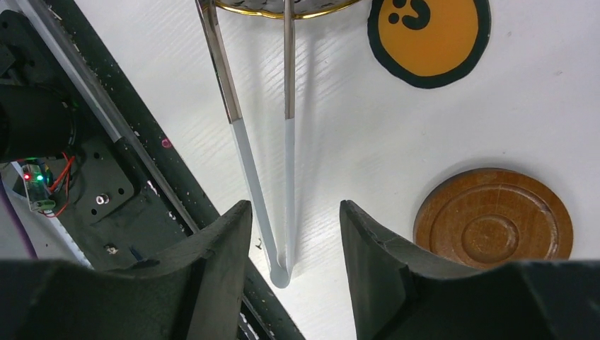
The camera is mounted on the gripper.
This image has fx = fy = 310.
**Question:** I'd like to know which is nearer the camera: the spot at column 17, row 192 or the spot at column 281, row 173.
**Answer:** The spot at column 281, row 173.

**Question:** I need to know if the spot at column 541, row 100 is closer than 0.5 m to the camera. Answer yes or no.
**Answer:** Yes.

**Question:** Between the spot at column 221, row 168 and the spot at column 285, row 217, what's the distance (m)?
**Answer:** 0.071 m.

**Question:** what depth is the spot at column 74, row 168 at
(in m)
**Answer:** 0.288 m.

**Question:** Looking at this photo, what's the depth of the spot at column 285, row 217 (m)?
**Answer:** 0.270 m.

